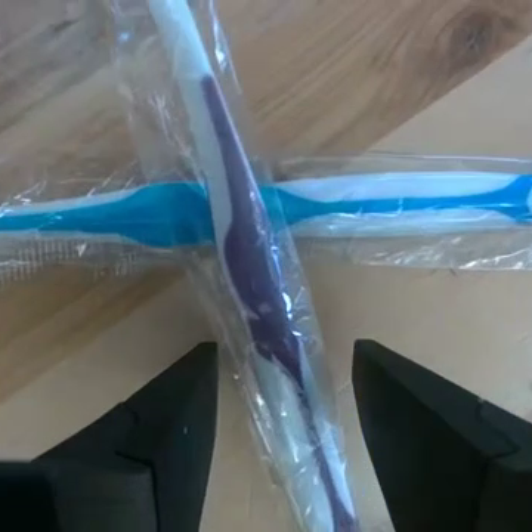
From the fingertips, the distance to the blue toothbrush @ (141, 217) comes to 47 mm.
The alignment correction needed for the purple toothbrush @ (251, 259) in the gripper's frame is 9 mm to the left and 26 mm up.
